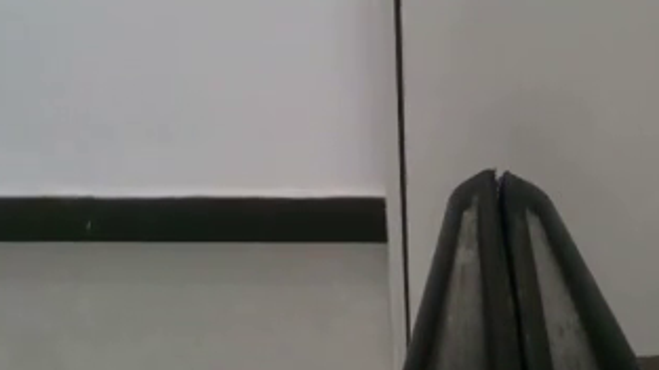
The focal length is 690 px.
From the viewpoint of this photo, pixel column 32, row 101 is 66.0 cm away.
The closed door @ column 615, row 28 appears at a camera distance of 30.4 cm.
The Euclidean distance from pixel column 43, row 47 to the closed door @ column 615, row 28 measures 48.9 cm.
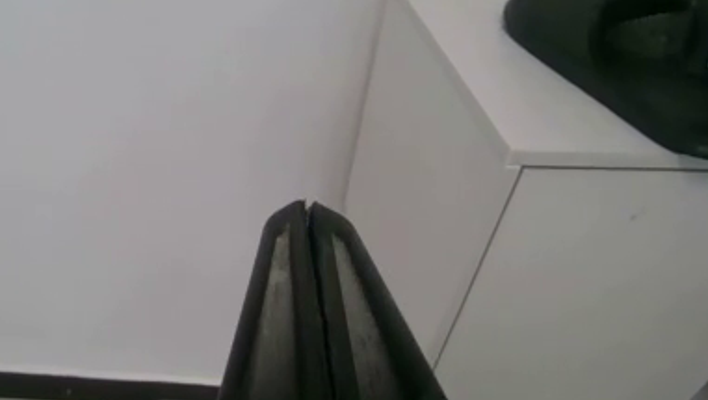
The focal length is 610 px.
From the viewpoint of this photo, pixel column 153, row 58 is 49.7 cm away.
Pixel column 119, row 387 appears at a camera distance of 73.0 cm.
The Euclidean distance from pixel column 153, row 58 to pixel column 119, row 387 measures 44.7 cm.
